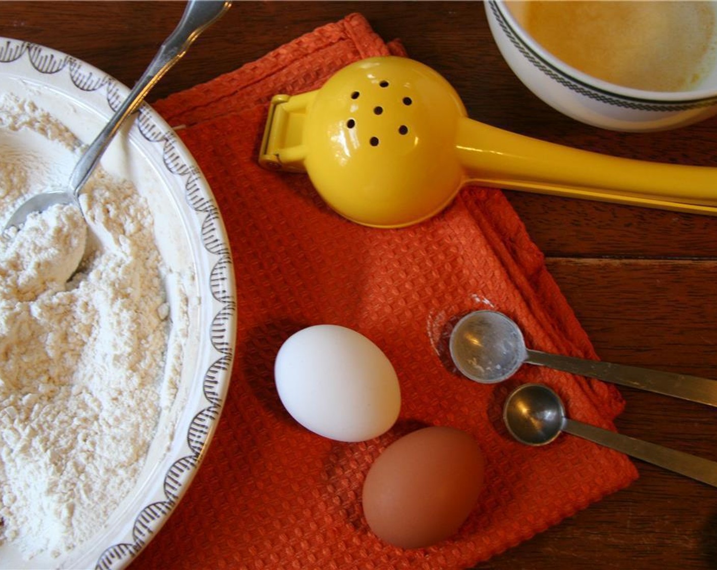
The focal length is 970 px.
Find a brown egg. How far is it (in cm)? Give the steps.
Pixel: (423, 487)
Endpoints: (376, 534), (472, 438)
Apparent size = √((472 − 376)² + (534 − 438)²) = 136 px
Physical size ≈ 5.5 cm
Depth = focal length × physical size / apparent size = 970 × 5.5 / 136 = 39.2 cm
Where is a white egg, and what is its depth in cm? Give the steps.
Pixel: (337, 383)
Endpoints: (282, 345), (394, 422)
Apparent size = √((394 − 282)² + (422 − 345)²) = 136 px
Physical size ≈ 5.6 cm
Depth = focal length × physical size / apparent size = 970 × 5.6 / 136 = 39.9 cm
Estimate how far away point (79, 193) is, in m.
0.42
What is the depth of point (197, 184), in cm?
40.0
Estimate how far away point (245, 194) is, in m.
0.44
